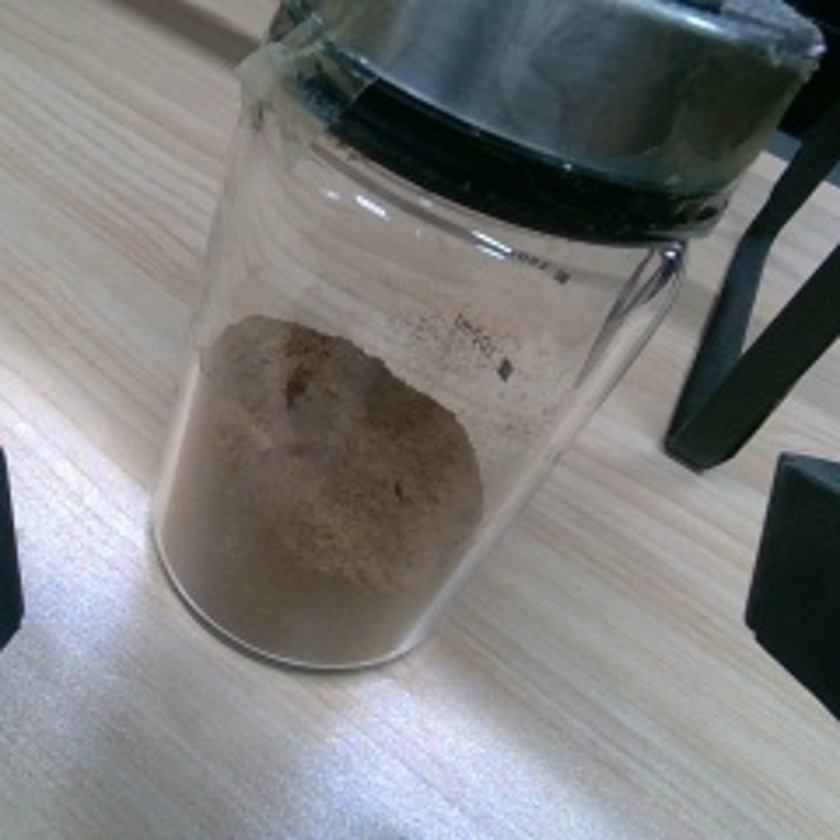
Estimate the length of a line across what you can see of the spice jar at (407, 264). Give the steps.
Actual size: about 5.4 cm
Edge pixels: (232, 160), (611, 386)
Size in the image = sqrt((611 - 232)^2 + (386 - 160)^2) = 441 px
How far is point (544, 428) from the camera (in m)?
0.10
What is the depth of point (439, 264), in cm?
7.7
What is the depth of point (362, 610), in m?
0.12
